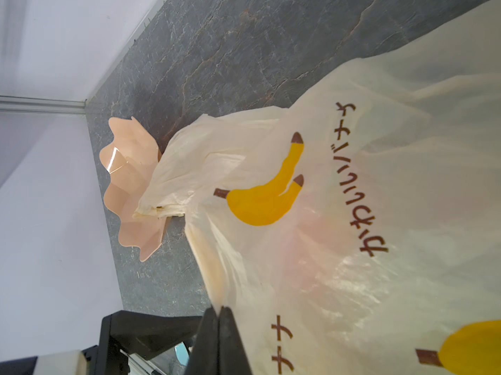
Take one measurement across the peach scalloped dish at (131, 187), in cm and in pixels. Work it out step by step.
Actual size ≈ 23.5 cm
Edge pixels: (127, 119), (138, 247)
Size in pixels = √((138 - 127)² + (247 - 119)²) = 128 px
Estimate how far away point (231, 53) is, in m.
0.309
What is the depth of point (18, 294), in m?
0.632
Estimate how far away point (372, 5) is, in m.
0.199
